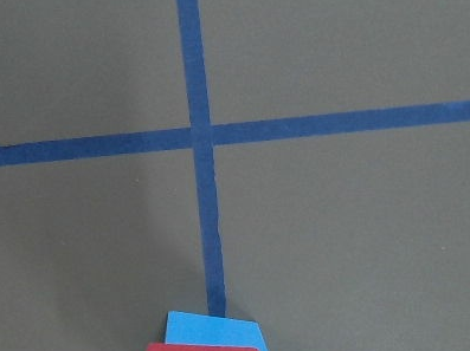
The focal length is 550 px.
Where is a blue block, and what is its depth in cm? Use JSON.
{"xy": [187, 327], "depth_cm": 27.4}
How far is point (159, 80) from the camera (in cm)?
26.5
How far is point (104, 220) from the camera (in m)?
0.28
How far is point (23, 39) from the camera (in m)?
0.26
